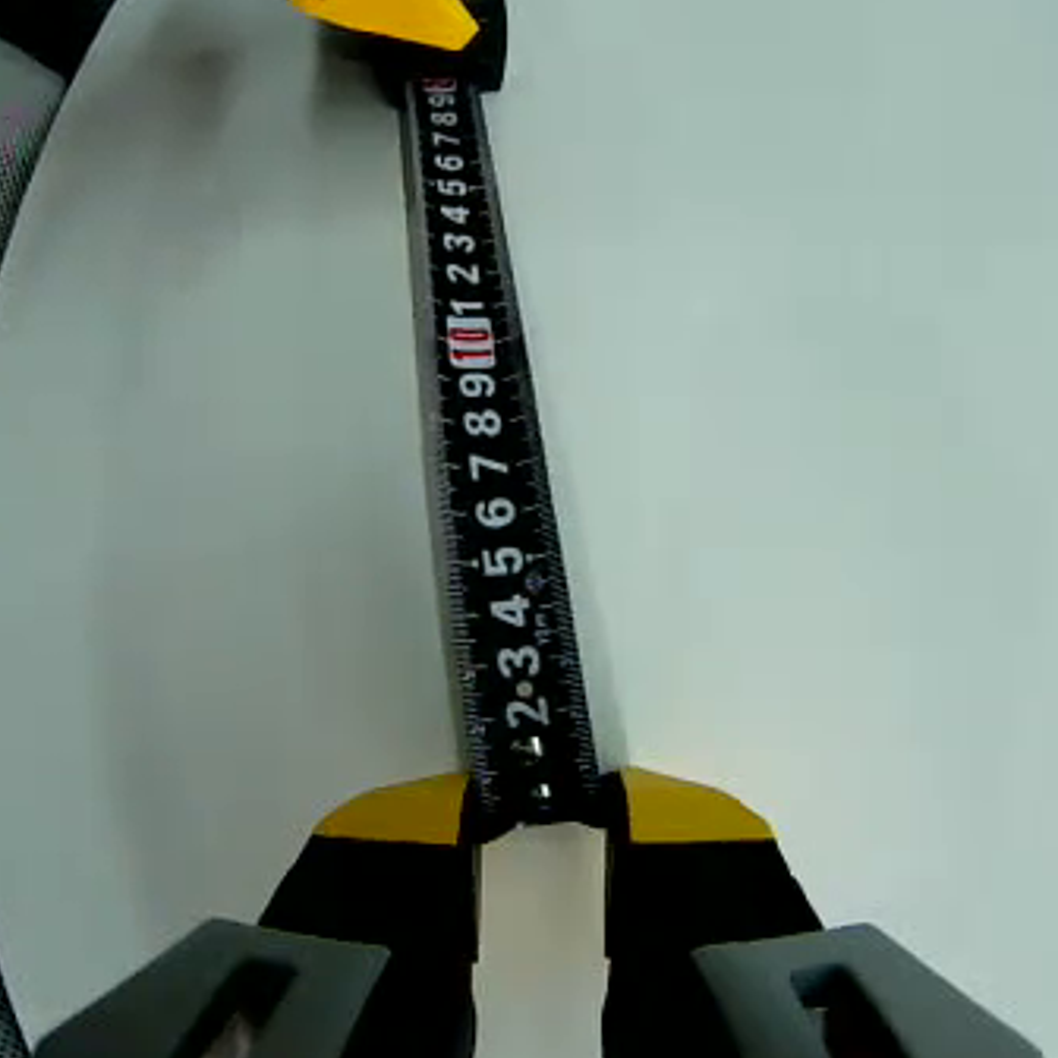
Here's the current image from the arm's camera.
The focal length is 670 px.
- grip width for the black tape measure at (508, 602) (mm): 22
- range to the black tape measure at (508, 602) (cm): 11.9
